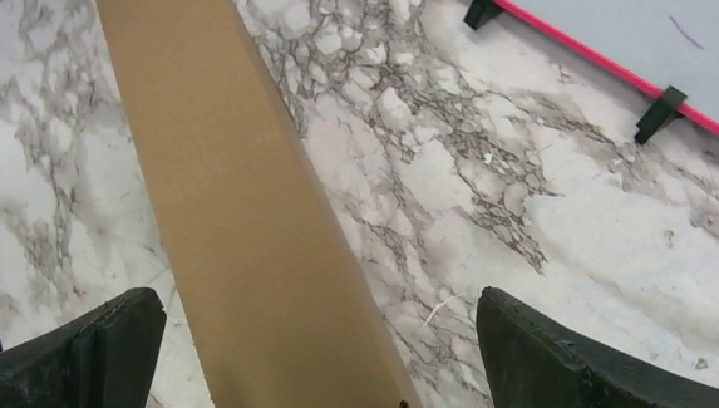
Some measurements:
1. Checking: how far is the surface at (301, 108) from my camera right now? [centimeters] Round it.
About 45 cm.
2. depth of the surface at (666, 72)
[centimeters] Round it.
About 36 cm.
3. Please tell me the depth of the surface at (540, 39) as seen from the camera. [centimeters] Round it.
About 43 cm.
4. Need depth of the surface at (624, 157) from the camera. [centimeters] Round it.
About 38 cm.
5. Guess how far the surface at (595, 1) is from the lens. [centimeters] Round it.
About 38 cm.
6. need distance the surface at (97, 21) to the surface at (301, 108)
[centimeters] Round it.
About 25 cm.
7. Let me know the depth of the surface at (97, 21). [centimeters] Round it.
About 54 cm.
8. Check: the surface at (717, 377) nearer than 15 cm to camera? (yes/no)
No.
